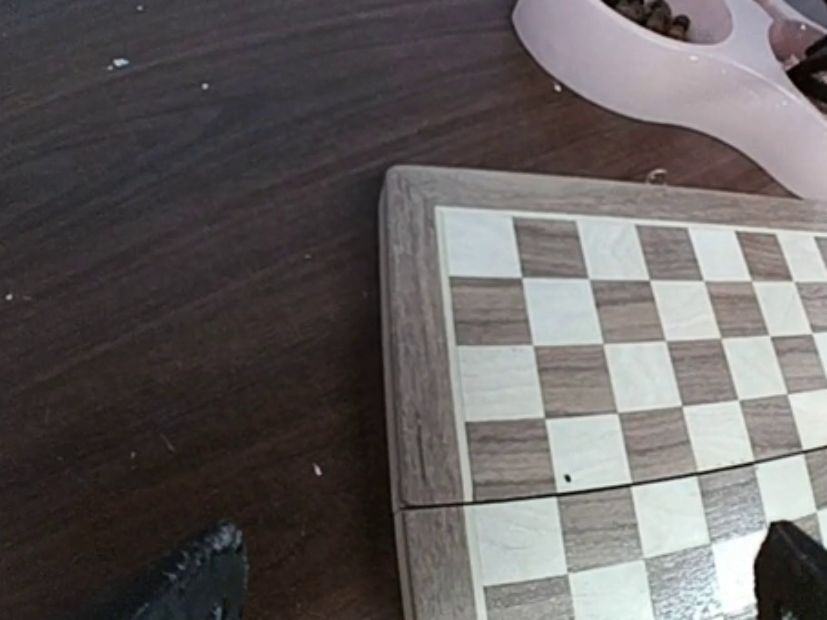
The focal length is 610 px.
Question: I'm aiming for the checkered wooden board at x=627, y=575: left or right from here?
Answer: Hmm, right.

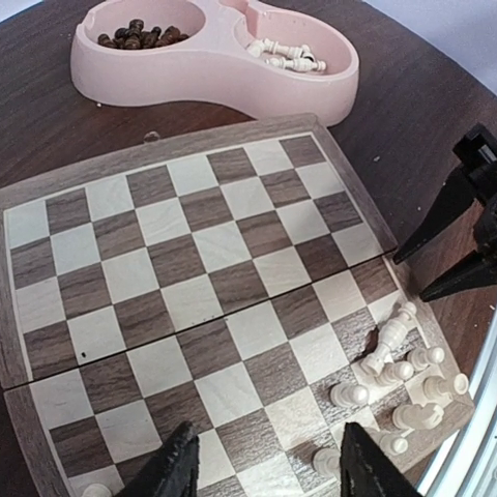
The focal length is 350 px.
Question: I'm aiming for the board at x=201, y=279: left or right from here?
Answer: Hmm, left.

